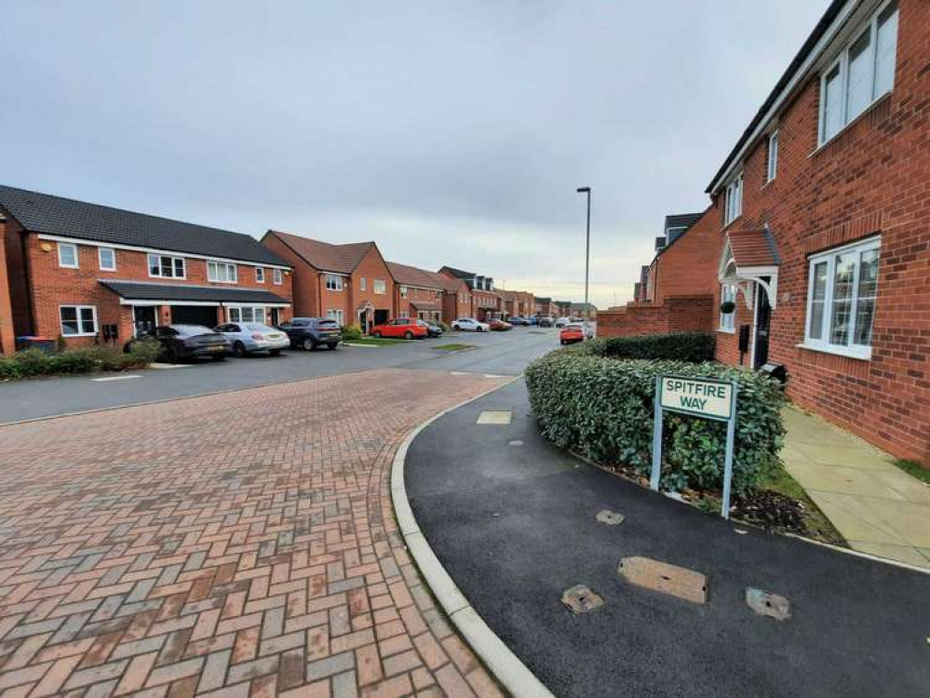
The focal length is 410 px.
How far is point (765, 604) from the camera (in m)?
2.71
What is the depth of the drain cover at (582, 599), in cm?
279.7
